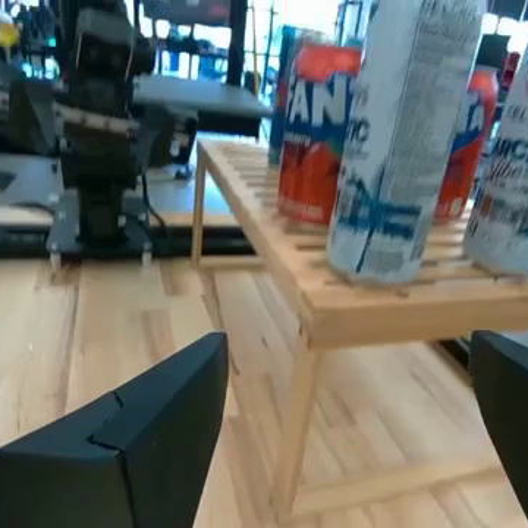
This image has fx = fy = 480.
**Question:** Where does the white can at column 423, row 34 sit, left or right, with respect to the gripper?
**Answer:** right

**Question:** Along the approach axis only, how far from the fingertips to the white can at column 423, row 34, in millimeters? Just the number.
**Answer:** 144

